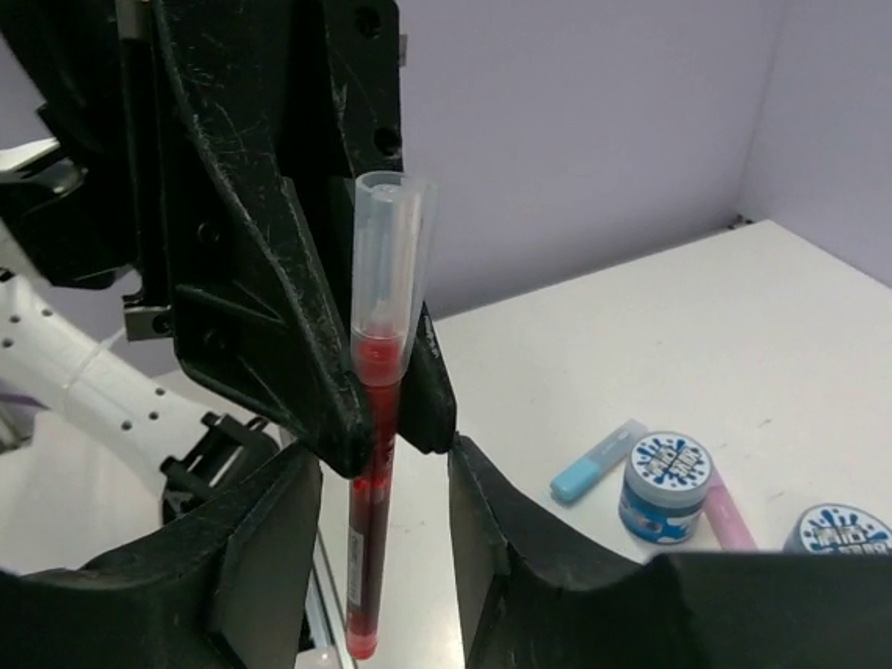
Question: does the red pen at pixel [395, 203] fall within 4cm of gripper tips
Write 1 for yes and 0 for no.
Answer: 0

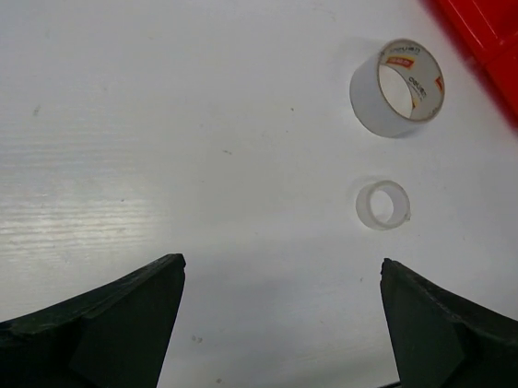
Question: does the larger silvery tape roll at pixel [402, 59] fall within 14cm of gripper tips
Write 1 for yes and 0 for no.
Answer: 0

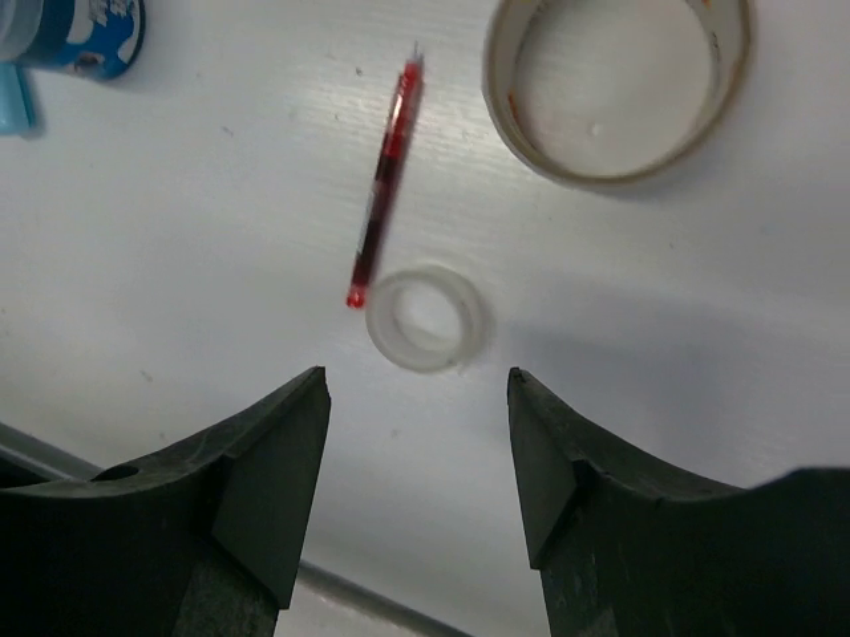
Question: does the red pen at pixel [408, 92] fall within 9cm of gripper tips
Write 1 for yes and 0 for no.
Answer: 0

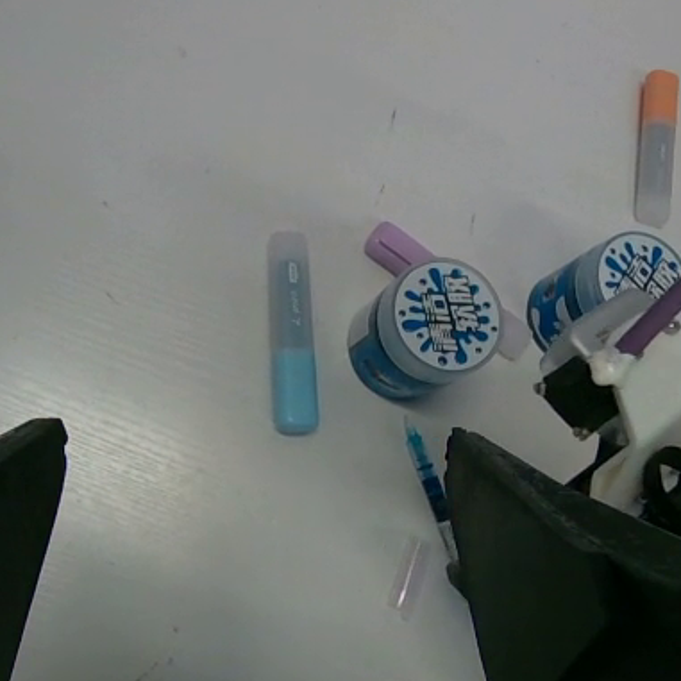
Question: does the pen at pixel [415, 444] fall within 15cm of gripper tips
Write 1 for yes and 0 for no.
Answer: 0

